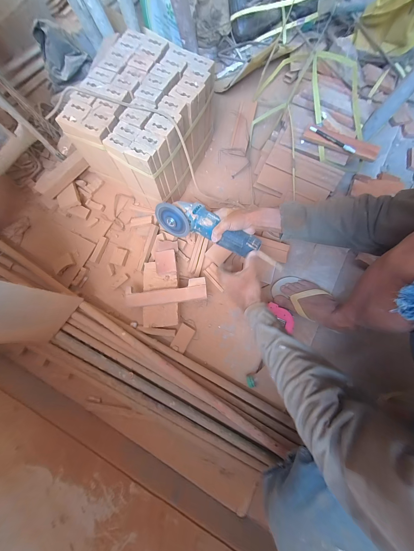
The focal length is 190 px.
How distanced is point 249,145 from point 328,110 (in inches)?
10.32

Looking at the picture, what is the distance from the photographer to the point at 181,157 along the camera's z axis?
531mm

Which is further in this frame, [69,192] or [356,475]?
[69,192]

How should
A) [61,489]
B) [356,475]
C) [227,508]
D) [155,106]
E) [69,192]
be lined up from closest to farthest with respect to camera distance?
[356,475]
[61,489]
[155,106]
[227,508]
[69,192]

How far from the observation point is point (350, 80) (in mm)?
652

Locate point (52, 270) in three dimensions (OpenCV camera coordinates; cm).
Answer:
(-49.5, -2.1, 61.0)

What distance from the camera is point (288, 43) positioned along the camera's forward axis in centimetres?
74.2

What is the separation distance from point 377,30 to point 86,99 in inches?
41.00

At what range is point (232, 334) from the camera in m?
0.59

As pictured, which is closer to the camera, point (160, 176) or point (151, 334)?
point (160, 176)

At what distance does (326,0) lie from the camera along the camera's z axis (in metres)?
0.59

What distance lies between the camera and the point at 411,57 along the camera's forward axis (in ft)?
2.24

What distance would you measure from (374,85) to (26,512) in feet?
4.61

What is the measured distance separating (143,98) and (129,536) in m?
0.91

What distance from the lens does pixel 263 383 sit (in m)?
0.54

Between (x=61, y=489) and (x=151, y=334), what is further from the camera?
(x=151, y=334)

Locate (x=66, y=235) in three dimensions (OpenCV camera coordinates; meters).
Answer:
(-0.479, -0.139, 0.643)

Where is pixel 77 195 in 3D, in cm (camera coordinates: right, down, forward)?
(-44.3, -27.9, 64.1)

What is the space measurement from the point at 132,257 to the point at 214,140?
539 millimetres

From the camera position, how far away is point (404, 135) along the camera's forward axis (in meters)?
0.68

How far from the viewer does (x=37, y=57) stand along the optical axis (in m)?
0.68

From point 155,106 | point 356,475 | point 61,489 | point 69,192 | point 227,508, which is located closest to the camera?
point 356,475

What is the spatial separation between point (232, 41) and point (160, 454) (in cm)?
145.9
